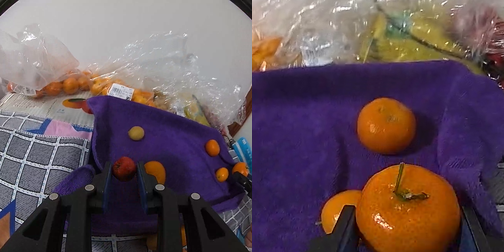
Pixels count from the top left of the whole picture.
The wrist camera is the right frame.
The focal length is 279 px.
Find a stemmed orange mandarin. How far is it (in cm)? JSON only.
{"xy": [408, 214], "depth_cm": 10.1}
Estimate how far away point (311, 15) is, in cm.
27.6
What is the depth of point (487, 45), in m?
0.236
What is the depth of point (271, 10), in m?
0.287
